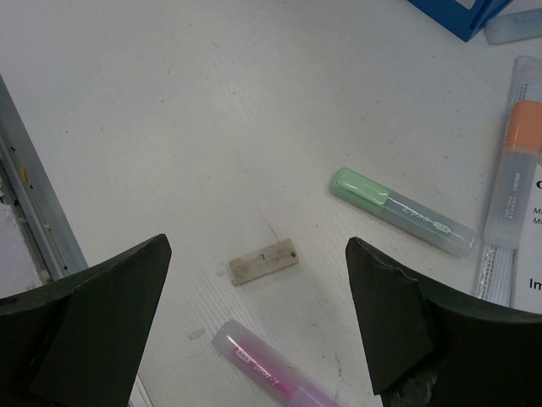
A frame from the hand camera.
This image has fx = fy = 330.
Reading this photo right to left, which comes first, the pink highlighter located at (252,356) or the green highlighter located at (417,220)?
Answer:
the green highlighter
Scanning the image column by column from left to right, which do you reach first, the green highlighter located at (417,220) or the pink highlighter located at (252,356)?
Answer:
the pink highlighter
